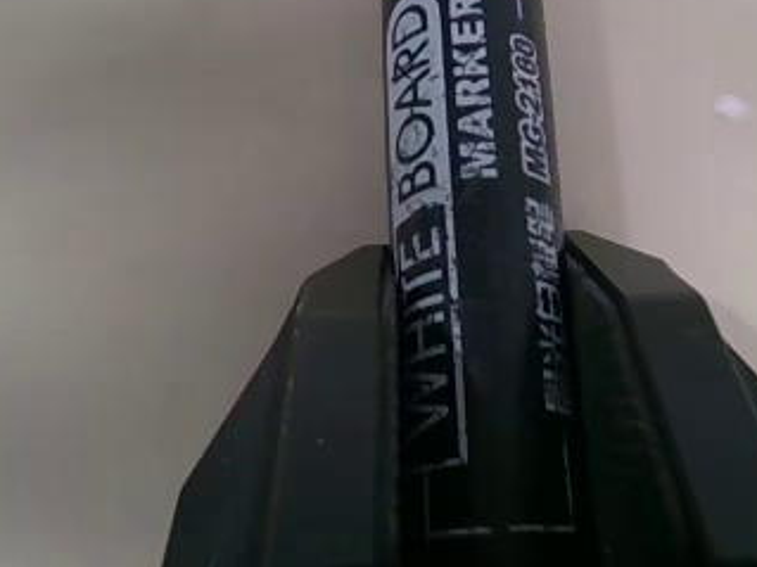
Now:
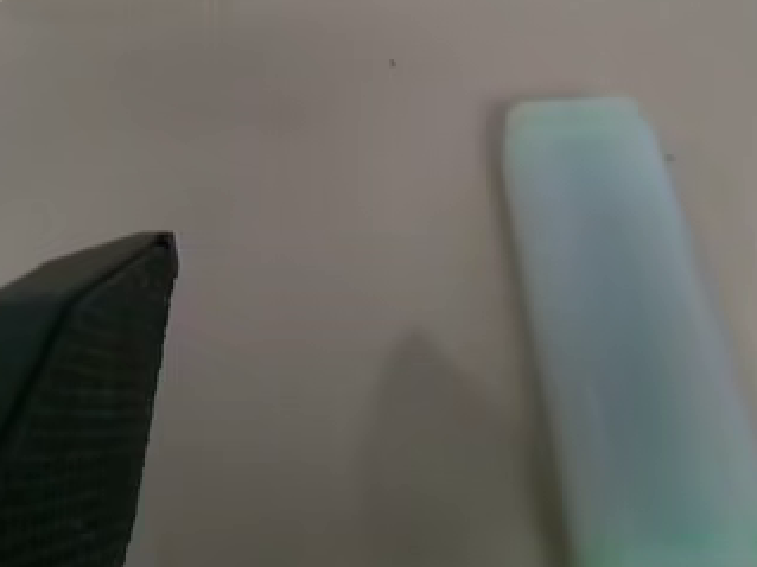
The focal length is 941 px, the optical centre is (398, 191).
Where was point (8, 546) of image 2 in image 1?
on the gripper
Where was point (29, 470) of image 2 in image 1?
on the gripper
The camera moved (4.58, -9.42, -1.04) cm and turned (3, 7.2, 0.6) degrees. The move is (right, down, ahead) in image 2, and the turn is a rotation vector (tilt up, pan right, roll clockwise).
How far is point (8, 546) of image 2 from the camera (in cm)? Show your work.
Same point in image 1: it moves with the camera, so can't triangulate
Depth by eye ≈ 6.0 cm
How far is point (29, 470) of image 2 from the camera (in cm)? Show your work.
Same point in image 1: it moves with the camera, so can't triangulate
Depth by eye ≈ 6.3 cm
